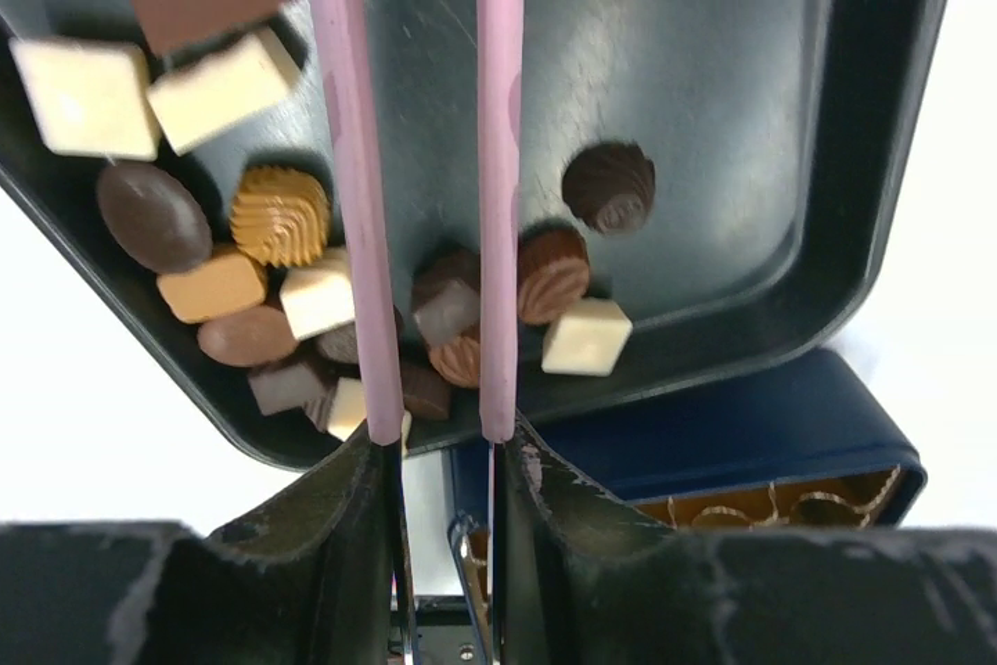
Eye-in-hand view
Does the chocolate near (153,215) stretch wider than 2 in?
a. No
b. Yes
a
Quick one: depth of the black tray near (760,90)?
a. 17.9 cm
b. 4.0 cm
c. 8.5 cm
a
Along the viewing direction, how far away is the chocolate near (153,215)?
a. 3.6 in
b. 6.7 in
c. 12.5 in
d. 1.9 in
b
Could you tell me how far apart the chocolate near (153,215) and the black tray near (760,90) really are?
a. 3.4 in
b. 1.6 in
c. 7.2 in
c
